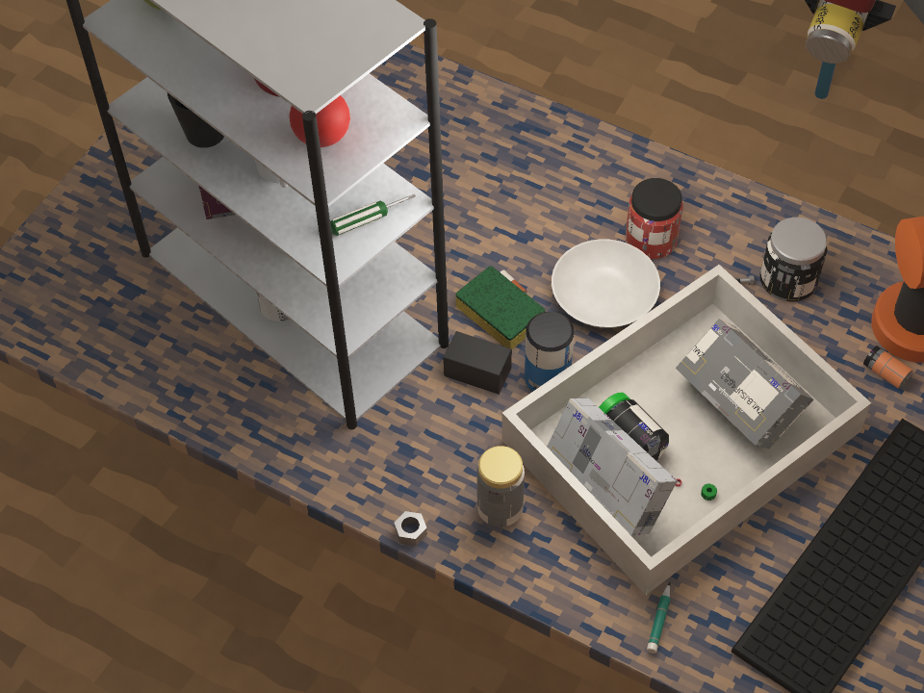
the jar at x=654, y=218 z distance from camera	2.34 m
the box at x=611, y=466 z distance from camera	2.11 m
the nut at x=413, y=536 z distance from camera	2.15 m
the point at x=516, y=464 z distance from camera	2.10 m
